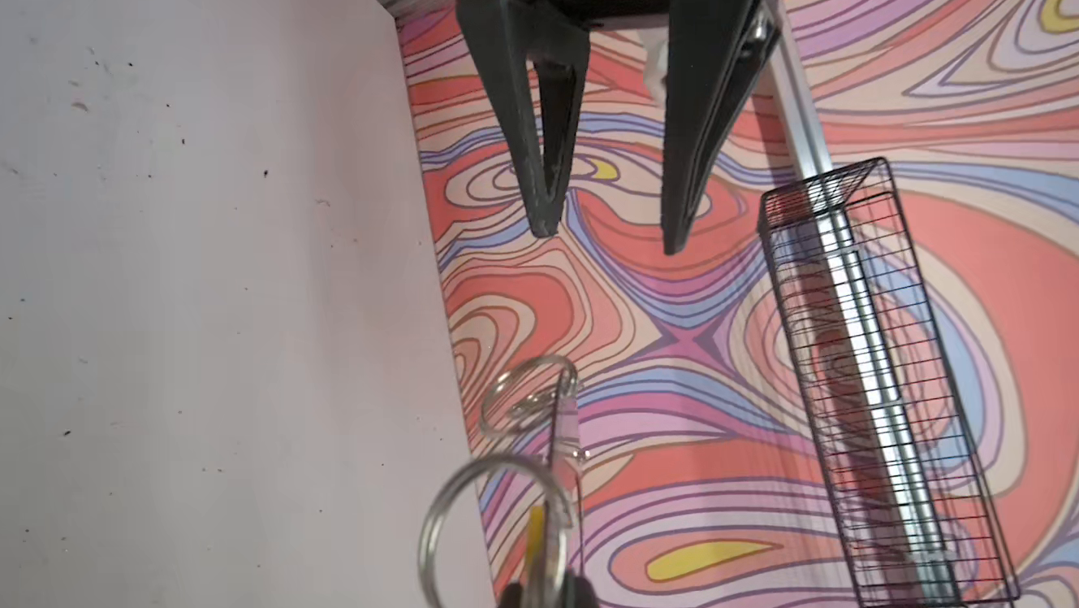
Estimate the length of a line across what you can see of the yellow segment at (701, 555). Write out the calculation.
Physical span ≈ 12.0 cm
Opposite edges: (646, 573), (749, 540)
Span in the image = √((749 − 646)² + (573 − 540)²) = 108 px
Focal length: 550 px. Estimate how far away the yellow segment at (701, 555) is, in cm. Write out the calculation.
Depth = focal length × physical span / span in the image = 550 × 12.0 / 108 = 61.1 cm
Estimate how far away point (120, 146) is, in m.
0.334
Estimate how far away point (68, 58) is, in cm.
31.8
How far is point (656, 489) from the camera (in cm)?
63.5
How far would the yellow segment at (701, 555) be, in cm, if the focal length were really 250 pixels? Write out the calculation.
Depth = focal length × physical span / span in the image = 250 × 12.0 / 108 = 27.8 cm
